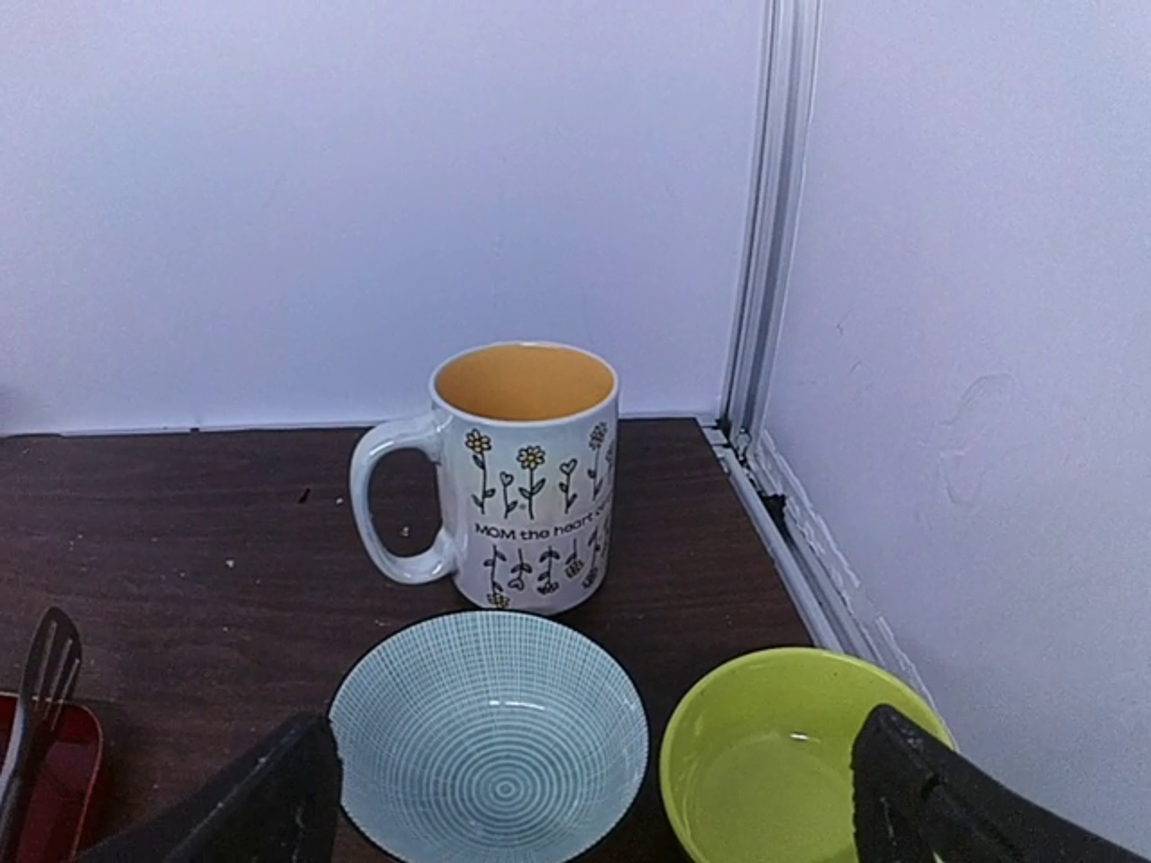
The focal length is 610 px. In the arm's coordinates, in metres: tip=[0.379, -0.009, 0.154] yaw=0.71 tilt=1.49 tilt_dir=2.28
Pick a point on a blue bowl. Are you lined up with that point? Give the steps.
Blue bowl: at (490, 729)
Spot straight below the gripper: below the picture
Gap right in the picture ≈ -0.038 m
Gap up in the picture ≈ 0.085 m
Picture right, in the arm's axes = (cos(yaw), sin(yaw)) = (cos(0.71), sin(0.71)) = (0.758, 0.652)
Picture up, in the arm's axes = (-sin(yaw), cos(yaw)) = (-0.652, 0.758)
Move = gap right × picture right + gap up × picture up = -0.038 × (0.758, 0.652) + 0.085 × (-0.652, 0.758) = (-0.084, 0.040) m
New position = tip + move = (0.379, -0.009) + (-0.084, 0.040) = (0.295, 0.031) m
Distance to move = √((-0.084)² + 0.040²) = 0.093 m
Lined up (within 0.02 m)? 0.093 ≥ 0.02, so no
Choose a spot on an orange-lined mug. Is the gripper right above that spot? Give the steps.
Orange-lined mug: at (517, 430)
Spot straight below the gripper: below the picture
Gap right in the picture ≈ -0.028 m
Gap up in the picture ≈ 0.157 m
Picture right, in the arm's axes = (cos(yaw), sin(yaw)) = (cos(0.71), sin(0.71)) = (0.758, 0.652)
Picture up, in the arm's axes = (-sin(yaw), cos(yaw)) = (-0.652, 0.758)
Move = gap right × picture right + gap up × picture up = -0.028 × (0.758, 0.652) + 0.157 × (-0.652, 0.758) = (-0.124, 0.101) m
New position = tip + move = (0.379, -0.009) + (-0.124, 0.101) = (0.255, 0.092) m
Distance to move = √((-0.124)² + 0.101²) = 0.160 m
Lined up (within 0.02 m)? 0.160 ≥ 0.02, so no
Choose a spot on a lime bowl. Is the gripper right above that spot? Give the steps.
Lime bowl: at (761, 736)
Spot straight below the gripper: below the picture
Gap right in the picture ≈ 0.075 m
Gap up in the picture ≈ 0.084 m
Picture right, in the arm's axes = (cos(yaw), sin(yaw)) = (cos(0.71), sin(0.71)) = (0.758, 0.652)
Picture up, in the arm's axes = (-sin(yaw), cos(yaw)) = (-0.652, 0.758)
Move = gap right × picture right + gap up × picture up = 0.075 × (0.758, 0.652) + 0.084 × (-0.652, 0.758) = (0.002, 0.113) m
New position = tip + move = (0.379, -0.009) + (0.002, 0.113) = (0.381, 0.104) m
Distance to move = √(0.002² + 0.113²) = 0.113 m
Lined up (within 0.02 m)? 0.113 ≥ 0.02, so no
